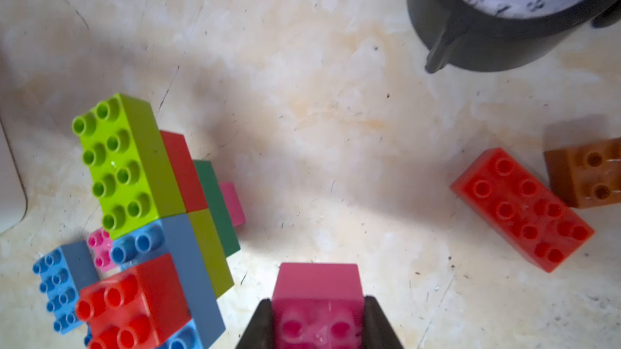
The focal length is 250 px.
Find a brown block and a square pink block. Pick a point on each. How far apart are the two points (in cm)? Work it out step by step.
Brown block: at (597, 171), depth: about 13.3 cm
Square pink block: at (319, 322), depth: about 8.4 cm
Offset in the image plane: about 15.6 cm
Depth offset = 13.3 - 8.4 = 4.9 cm
Straight-line distance = sqrt(offset in the image plane^2 + depth offset^2) = sqrt(15.6^2 + 4.9^2) = 16.4 cm
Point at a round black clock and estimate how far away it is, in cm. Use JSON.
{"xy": [516, 8], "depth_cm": 13.5}
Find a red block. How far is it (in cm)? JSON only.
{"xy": [522, 210], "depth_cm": 14.1}
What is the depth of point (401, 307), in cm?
17.2
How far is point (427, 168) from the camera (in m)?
0.169
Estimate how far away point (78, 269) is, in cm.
21.6
